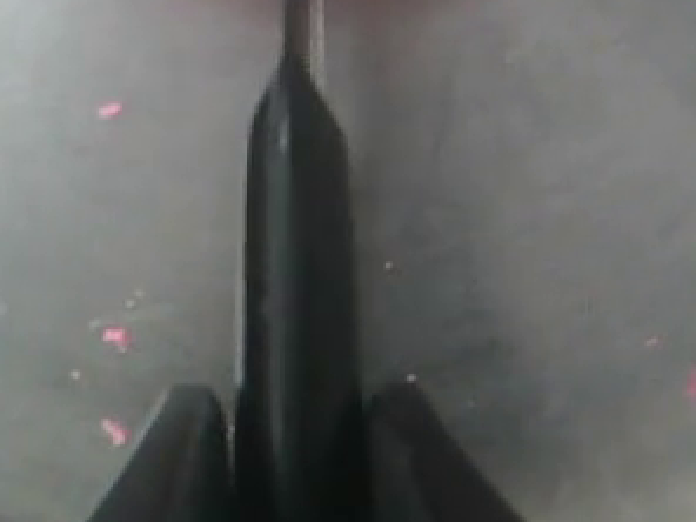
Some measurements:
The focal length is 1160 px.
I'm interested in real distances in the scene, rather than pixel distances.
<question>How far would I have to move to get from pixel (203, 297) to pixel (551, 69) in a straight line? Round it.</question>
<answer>5 cm.</answer>
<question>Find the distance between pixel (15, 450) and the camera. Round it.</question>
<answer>15 cm.</answer>
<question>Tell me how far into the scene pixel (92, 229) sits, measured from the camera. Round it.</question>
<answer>15 cm.</answer>
